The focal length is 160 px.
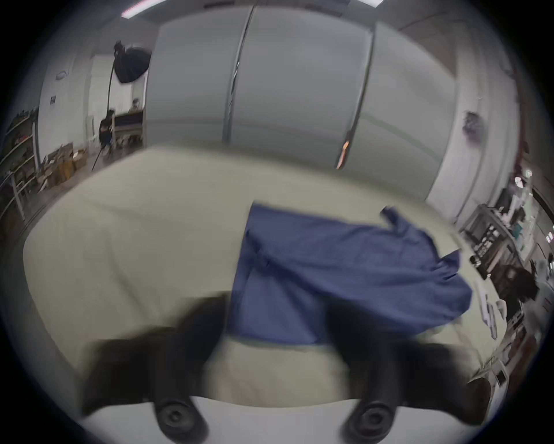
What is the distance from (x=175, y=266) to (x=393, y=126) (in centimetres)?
170.8

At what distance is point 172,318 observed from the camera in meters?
0.154

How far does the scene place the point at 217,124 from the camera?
1.192 meters

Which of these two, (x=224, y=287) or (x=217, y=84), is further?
(x=217, y=84)

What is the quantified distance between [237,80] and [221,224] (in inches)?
53.02

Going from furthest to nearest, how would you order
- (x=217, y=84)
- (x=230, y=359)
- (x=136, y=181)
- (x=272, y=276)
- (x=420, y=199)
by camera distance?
1. (x=217, y=84)
2. (x=420, y=199)
3. (x=136, y=181)
4. (x=272, y=276)
5. (x=230, y=359)

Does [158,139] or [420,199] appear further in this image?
[158,139]

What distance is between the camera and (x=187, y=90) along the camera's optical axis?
992 mm

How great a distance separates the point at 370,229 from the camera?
38.3cm

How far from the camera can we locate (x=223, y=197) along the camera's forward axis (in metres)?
0.375

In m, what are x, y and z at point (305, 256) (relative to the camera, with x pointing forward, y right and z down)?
(0.277, 0.049, 0.058)

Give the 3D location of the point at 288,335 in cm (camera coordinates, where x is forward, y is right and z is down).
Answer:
(17.1, 1.4, 13.9)

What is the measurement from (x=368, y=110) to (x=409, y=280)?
136.6 cm

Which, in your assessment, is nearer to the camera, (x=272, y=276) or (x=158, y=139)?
(x=272, y=276)

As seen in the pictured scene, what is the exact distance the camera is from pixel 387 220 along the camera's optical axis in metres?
0.452

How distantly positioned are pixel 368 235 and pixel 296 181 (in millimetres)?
285

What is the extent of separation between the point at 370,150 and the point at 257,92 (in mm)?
1072

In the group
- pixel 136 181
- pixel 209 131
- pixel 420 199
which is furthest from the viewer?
pixel 209 131

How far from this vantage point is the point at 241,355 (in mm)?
146

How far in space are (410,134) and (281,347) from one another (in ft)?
5.885

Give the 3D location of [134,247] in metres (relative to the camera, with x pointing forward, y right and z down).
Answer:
(0.212, -0.249, 0.042)

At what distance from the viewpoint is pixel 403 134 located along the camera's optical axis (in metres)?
1.061

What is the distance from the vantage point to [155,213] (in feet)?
0.939
